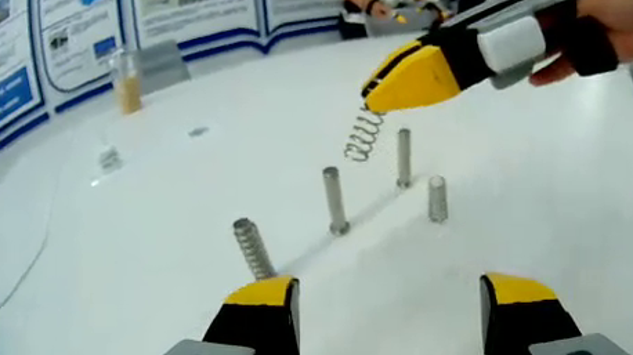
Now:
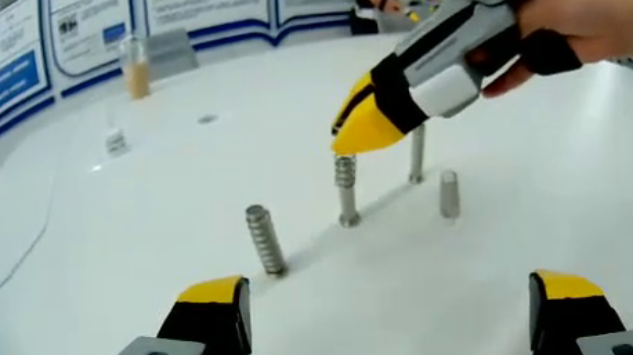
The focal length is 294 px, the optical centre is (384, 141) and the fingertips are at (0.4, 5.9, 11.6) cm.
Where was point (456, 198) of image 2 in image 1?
[445, 202]
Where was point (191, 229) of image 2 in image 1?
[186, 244]
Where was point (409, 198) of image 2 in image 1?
[398, 204]
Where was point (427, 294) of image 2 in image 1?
[416, 299]
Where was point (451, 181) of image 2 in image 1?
[439, 186]
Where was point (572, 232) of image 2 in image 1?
[563, 229]
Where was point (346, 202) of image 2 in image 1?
[336, 211]
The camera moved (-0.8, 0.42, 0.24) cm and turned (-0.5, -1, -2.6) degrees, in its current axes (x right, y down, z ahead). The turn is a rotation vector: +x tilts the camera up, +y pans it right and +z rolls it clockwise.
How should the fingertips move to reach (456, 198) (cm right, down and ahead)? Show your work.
In image 1: (445, 202)
Lens distortion: small
Without the rotation = (445, 202) rotated by (0.5, 1, 2.6) degrees = (447, 202)
Shift in x = 447 - 456 = -9 px, too small to triangulate
Depth by eye: about 24.6 cm
Right of the camera: about 6.3 cm
Down from the camera: about 5.0 cm
Offset = (right, down, depth) - fingertips = (6.3, 5.0, 24.6) - (0.4, 5.9, 11.6) = (5.9, -0.9, 13.0) cm
Would the fingertips close on that exact spot? no
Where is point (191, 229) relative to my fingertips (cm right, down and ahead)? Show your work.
In image 1: (186, 244)
Lens distortion: too large to triangulate
Depth by eye: about 21.0 cm
Right of the camera: about -17.0 cm
Down from the camera: about 7.8 cm
Offset = (right, down, depth) - fingertips = (-17.0, 7.8, 21.0) - (0.4, 5.9, 11.6) = (-17.4, 1.9, 9.4) cm
Would the fingertips close on that exact spot? no
